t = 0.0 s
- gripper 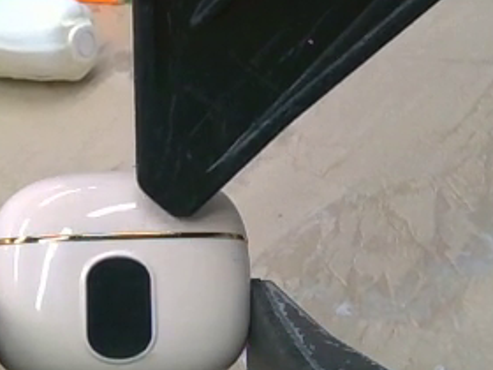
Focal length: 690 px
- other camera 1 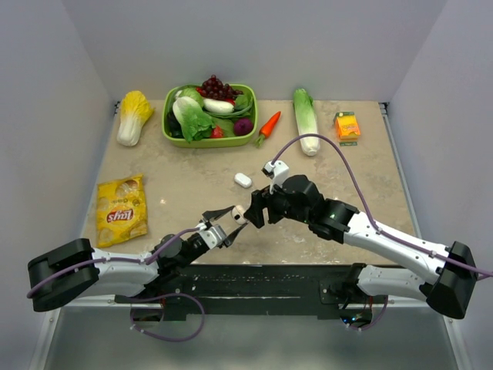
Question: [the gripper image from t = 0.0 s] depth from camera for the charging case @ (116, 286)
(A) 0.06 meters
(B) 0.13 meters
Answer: (B) 0.13 meters

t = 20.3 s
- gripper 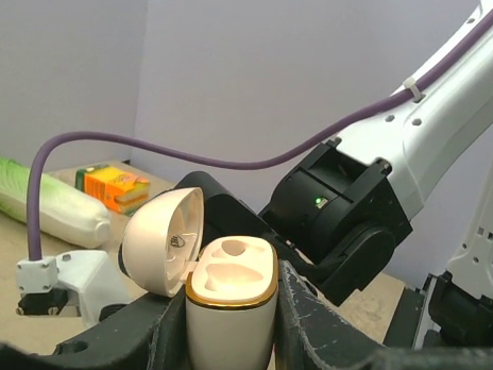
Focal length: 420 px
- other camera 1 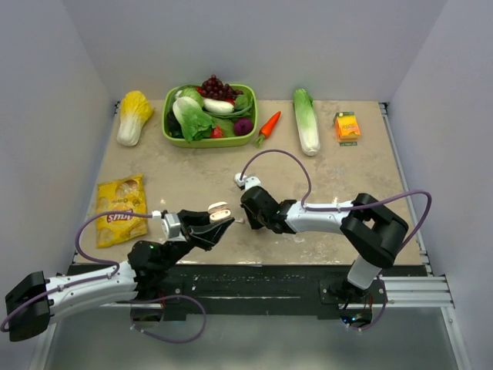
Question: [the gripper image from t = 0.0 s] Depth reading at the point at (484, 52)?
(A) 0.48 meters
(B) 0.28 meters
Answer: (A) 0.48 meters

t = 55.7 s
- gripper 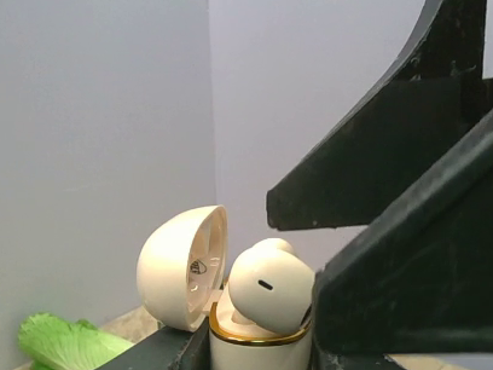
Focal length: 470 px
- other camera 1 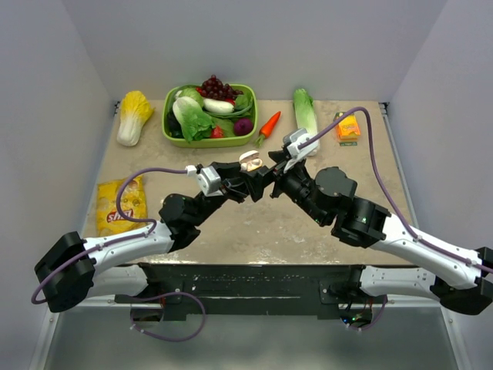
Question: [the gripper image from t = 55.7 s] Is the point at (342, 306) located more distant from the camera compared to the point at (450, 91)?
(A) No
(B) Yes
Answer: (A) No

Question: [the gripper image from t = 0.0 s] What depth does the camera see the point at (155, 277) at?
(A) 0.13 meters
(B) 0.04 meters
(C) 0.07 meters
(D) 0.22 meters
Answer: (A) 0.13 meters

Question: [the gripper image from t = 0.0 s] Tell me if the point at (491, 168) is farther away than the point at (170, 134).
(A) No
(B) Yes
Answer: (B) Yes

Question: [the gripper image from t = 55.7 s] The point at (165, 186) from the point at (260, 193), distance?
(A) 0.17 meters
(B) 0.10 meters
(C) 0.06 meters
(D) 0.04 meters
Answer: (A) 0.17 meters

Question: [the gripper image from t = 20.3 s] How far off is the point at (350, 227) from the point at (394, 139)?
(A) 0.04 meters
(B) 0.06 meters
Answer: (B) 0.06 meters

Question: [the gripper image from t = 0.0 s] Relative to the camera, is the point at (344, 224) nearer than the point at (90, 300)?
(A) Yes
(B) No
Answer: (B) No

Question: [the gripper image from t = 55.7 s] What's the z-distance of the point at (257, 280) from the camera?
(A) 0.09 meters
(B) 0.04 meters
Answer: (A) 0.09 meters

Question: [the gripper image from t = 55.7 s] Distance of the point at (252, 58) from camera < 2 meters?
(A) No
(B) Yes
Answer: (B) Yes

